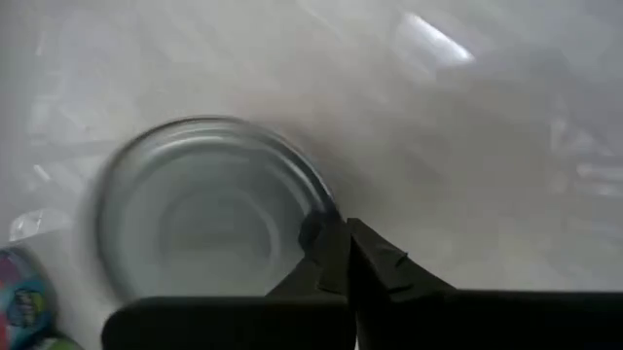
what depth is the spot at (406, 159) at
(Unit: m) Answer in a sentence.
I'd estimate 0.115 meters.
Which is closer to the camera if you compare the spot at (67, 17) and the spot at (228, 57)? Tell me briefly.
Should be the spot at (228, 57).
Along the viewing direction, how far away is the spot at (533, 263)? (Unit: m) Tell me briefly.
Somewhere near 0.107 meters.
Need depth of the spot at (584, 54) from the camera. (Unit: m) Answer in a sentence.
The depth is 0.090 meters.
I'd like the distance from the camera to the spot at (106, 154). (Unit: m) Tell me briefly.
Close to 0.171 meters.
I'm checking: the spot at (44, 227) further than 0.3 meters from the camera?
No
